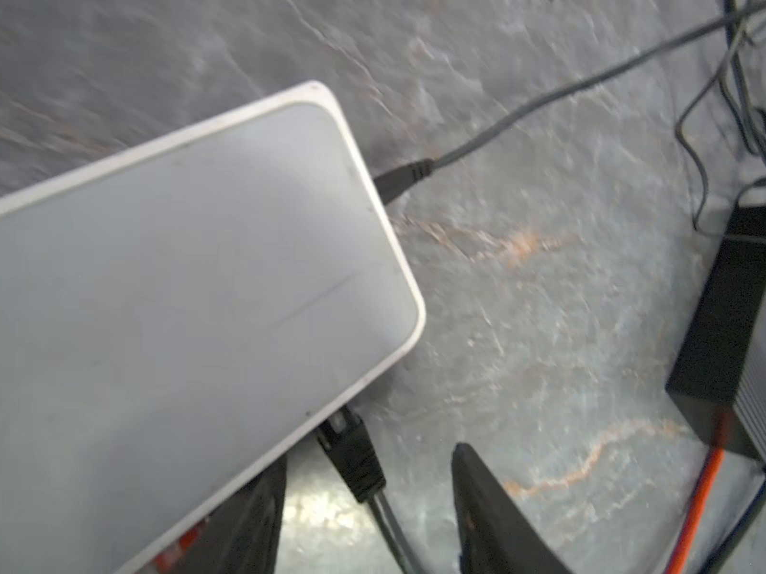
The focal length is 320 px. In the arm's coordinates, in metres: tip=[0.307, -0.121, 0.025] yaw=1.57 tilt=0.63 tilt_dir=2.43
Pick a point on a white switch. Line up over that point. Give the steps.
White switch: pixel (133, 318)
Spot straight below the gripper: (350, 460)
Gap right in the picture: about -0.055 m
Gap up in the picture: about 0.043 m
Picture right, in the arm's axes = (cos(yaw), sin(yaw)) = (cos(1.57), sin(1.57)) = (0.001, 1.000)
Picture up, in the arm's axes = (-sin(yaw), cos(yaw)) = (-1.000, 0.001)
Move = gap right * picture right + gap up * picture up = -0.055 * (0.001, 1.000) + 0.043 * (-1.000, 0.001) = (-0.043, -0.055) m
Goal = tip + move = (0.307, -0.121) + (-0.043, -0.055) = (0.264, -0.176) m
Distance to move = sqrt((-0.043)^2 + (-0.055)^2) = 0.070 m
Lined up already (within 0.02 m)? 0.070 >= 0.02, so no
